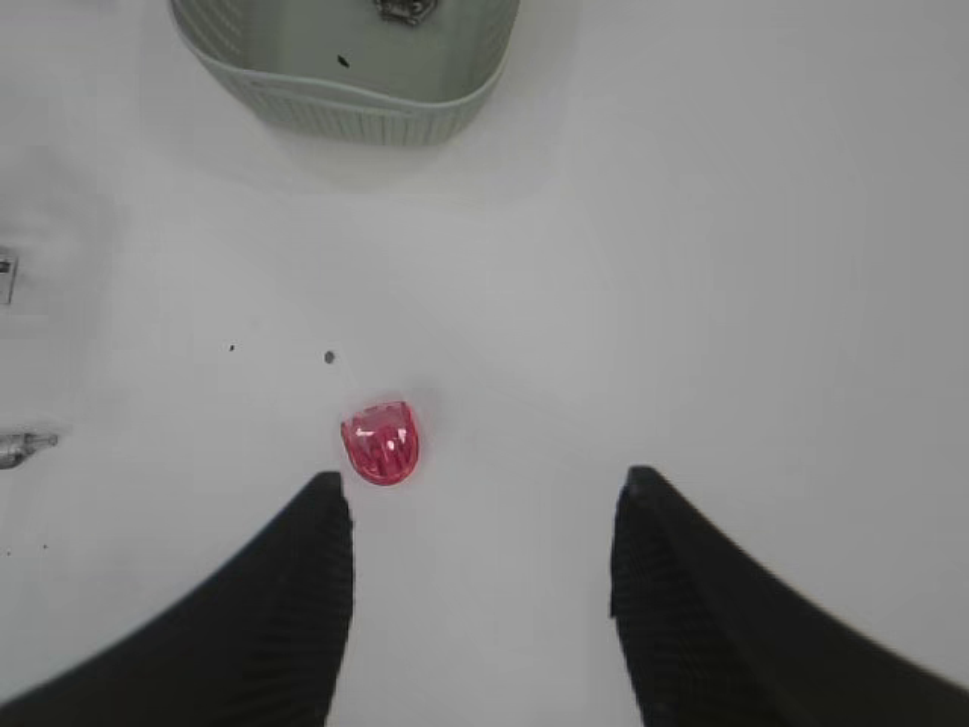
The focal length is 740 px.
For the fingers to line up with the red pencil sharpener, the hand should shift 47 mm left.
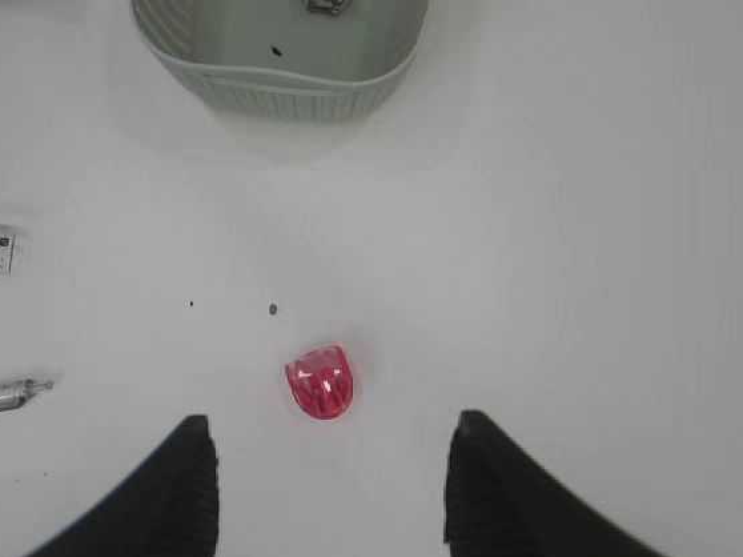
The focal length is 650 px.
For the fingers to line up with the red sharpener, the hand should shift 1 mm left.
